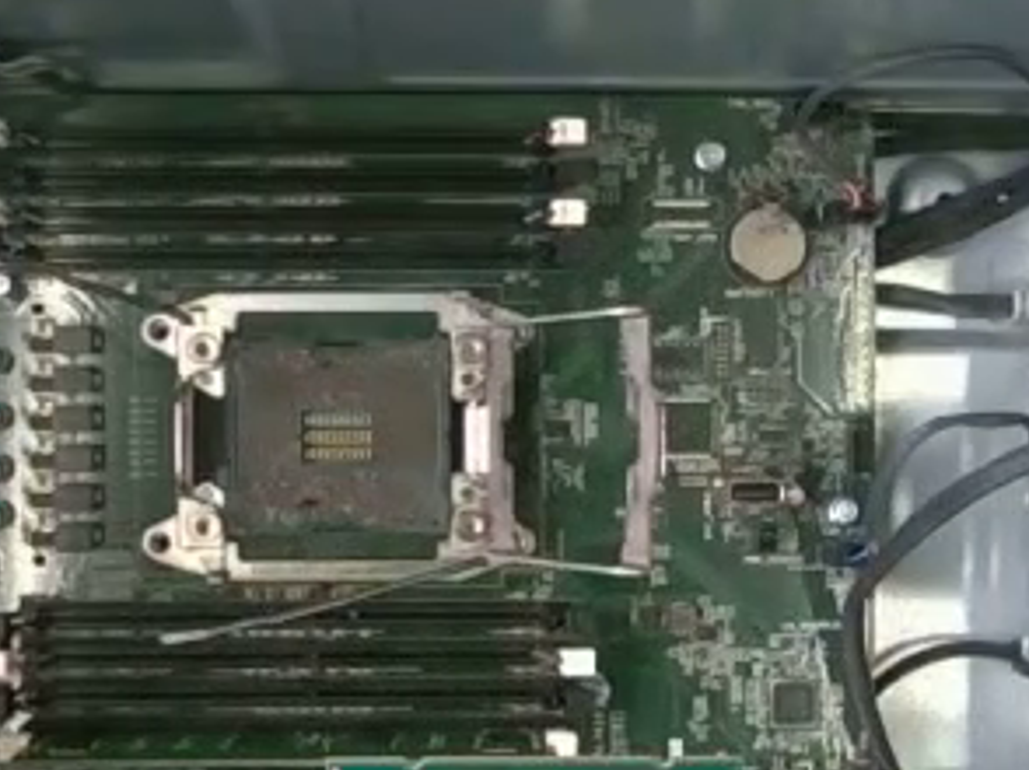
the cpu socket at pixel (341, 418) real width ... 9cm
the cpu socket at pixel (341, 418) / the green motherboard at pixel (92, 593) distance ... 8cm
